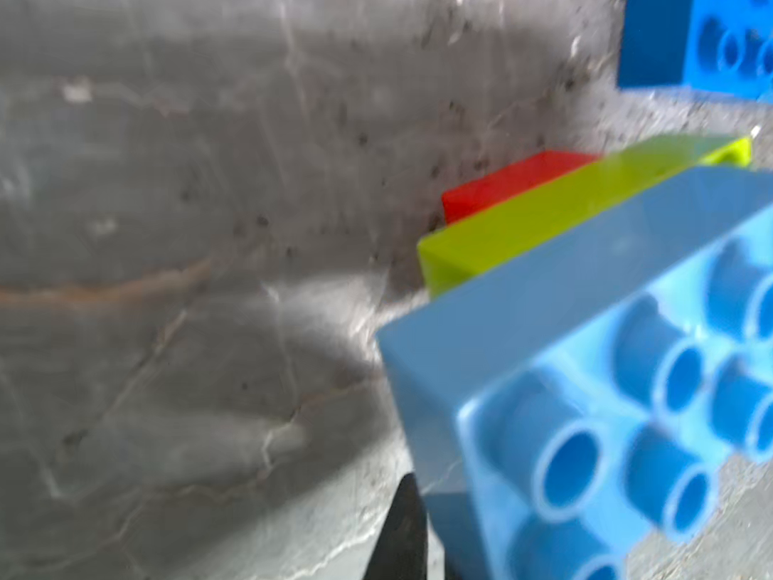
Straight-line range from the fingertips to the small red plastic brick at (545, 166): 6.9 centimetres.
I need to move sideways to line up with the blue square brick at (729, 21), and the move is 6.8 centimetres right.
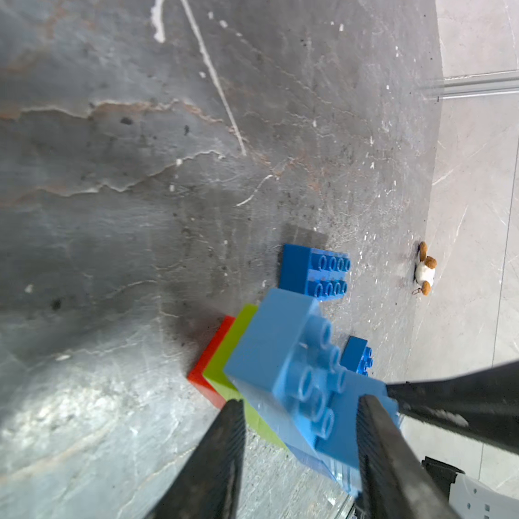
Straight-line range from the fingertips to the small red plastic brick at (196, 377): 6.0 centimetres.
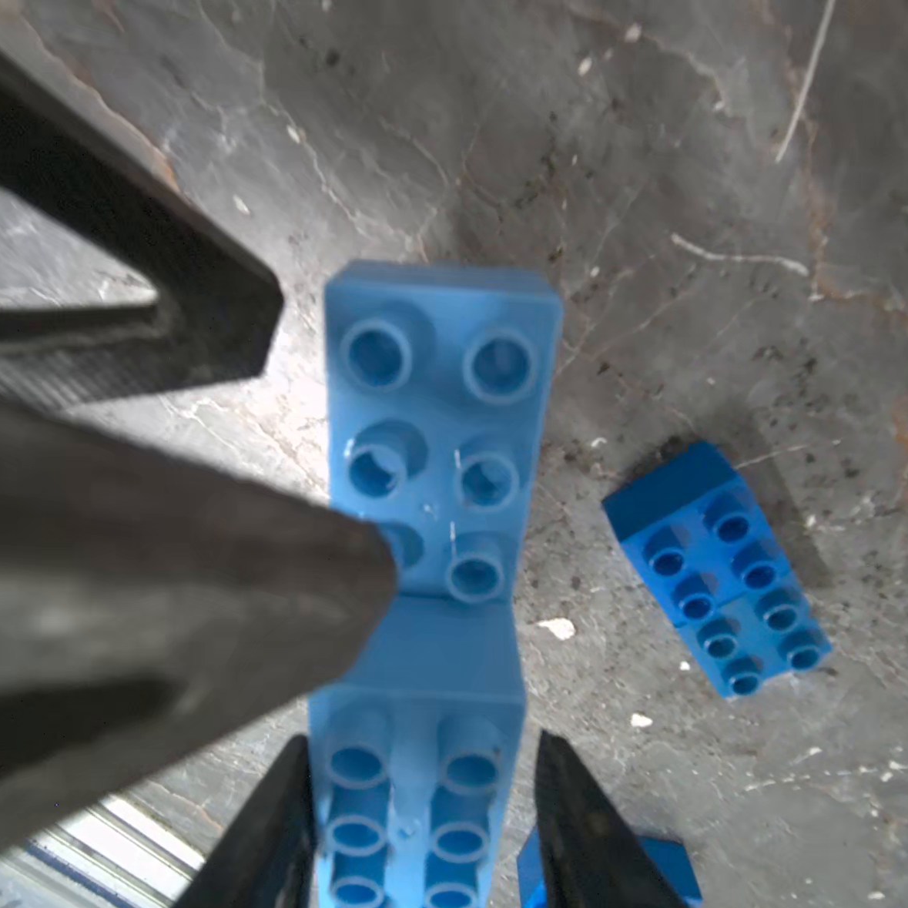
Straight-line range from the fingertips to the blue toy brick at (694, 534): 7.8 centimetres.
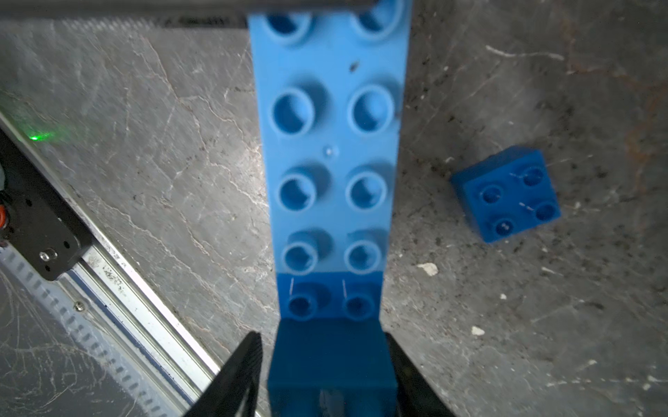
Straight-line range from the fingertips to the blue brick at (504, 190): 10.1 centimetres.
